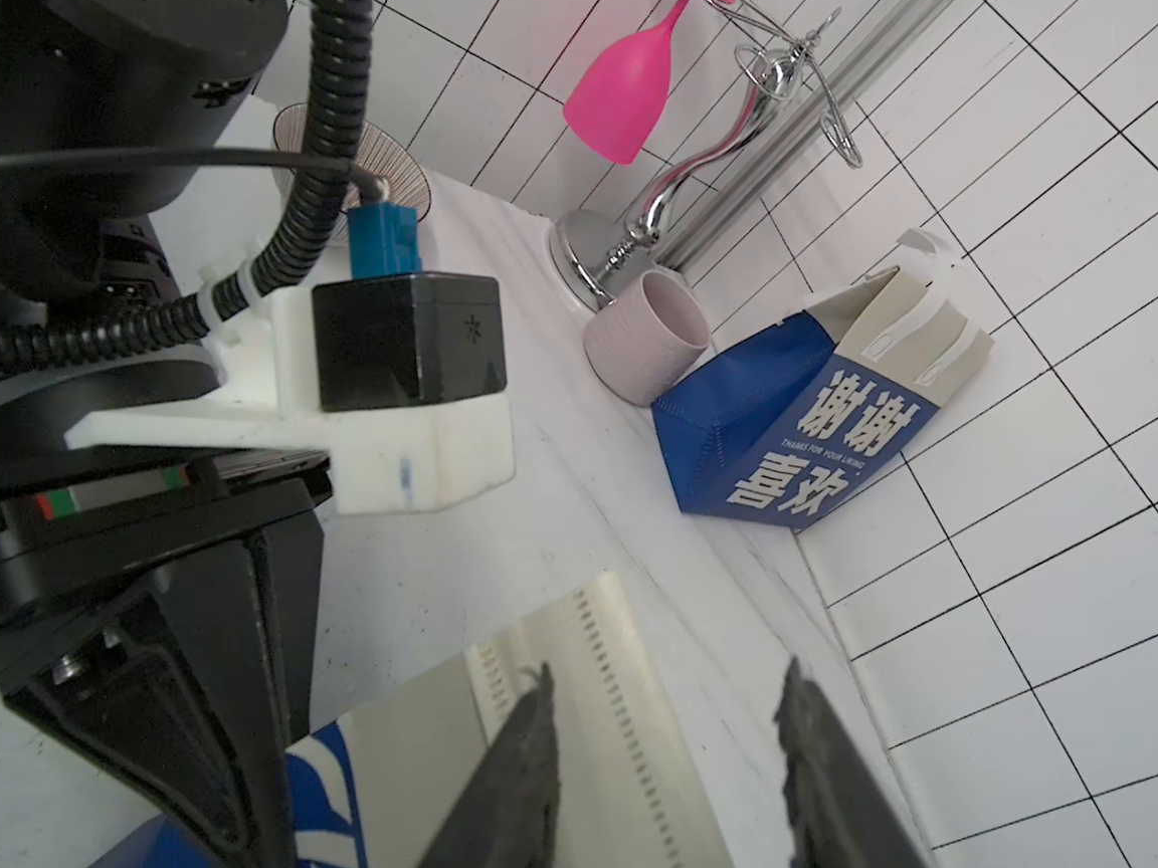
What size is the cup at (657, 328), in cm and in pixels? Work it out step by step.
Actual size ≈ 12.4 cm
Edge pixels: (601, 380), (692, 297)
Apparent size = √((692 - 601)² + (380 - 297)²) = 123 px
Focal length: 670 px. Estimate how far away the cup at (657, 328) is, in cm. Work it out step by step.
Depth = focal length × actual size / apparent size = 670 × 12.4 / 123 = 67.5 cm
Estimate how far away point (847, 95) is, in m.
0.82
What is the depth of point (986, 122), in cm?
70.9
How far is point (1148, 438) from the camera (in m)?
0.56
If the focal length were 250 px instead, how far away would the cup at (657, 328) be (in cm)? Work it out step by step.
Depth = focal length × actual size / apparent size = 250 × 12.4 / 123 = 25.2 cm
